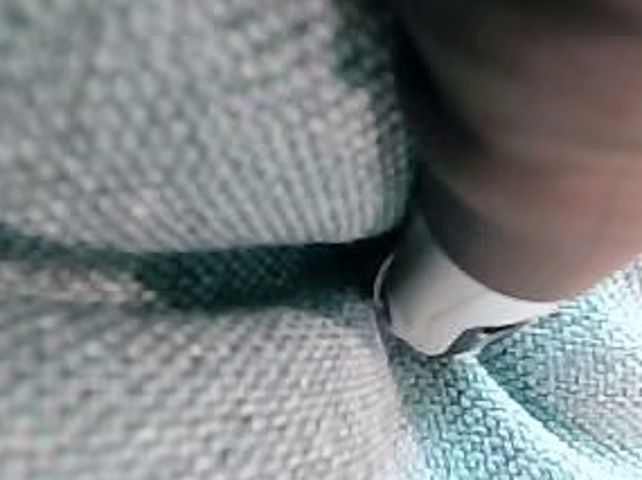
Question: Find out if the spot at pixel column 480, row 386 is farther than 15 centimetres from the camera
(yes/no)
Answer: No

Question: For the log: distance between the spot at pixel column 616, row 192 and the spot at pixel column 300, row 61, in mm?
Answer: 35 millimetres

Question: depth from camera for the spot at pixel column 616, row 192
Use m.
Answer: 0.069 metres

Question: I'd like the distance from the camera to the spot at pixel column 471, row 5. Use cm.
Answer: 6.3 centimetres

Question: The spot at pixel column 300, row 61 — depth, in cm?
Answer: 7.0 centimetres

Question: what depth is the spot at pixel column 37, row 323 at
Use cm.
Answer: 7.3 centimetres

